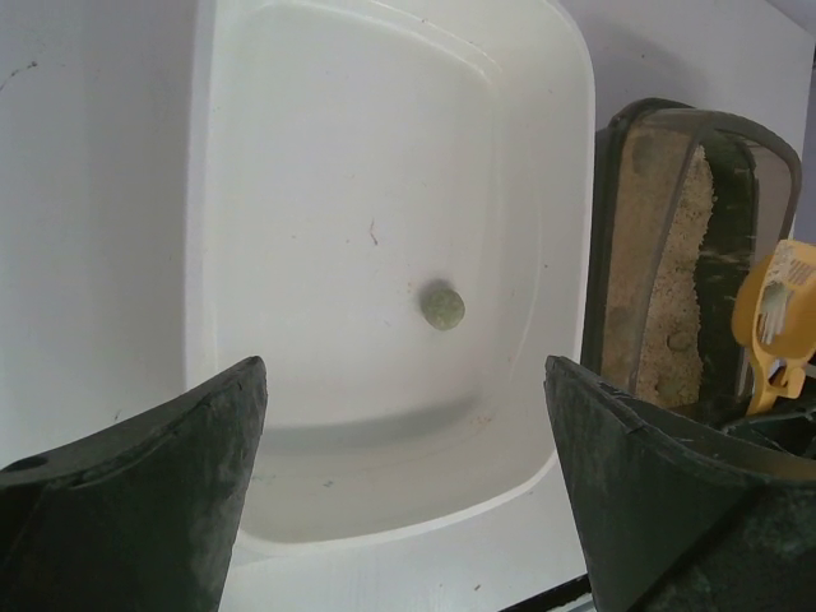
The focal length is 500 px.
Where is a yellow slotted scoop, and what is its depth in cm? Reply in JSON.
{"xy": [774, 309], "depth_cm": 43.7}
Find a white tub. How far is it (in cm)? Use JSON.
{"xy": [398, 147], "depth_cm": 36.5}
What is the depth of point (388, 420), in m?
0.381
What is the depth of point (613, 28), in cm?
48.8
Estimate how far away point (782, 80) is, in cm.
68.7
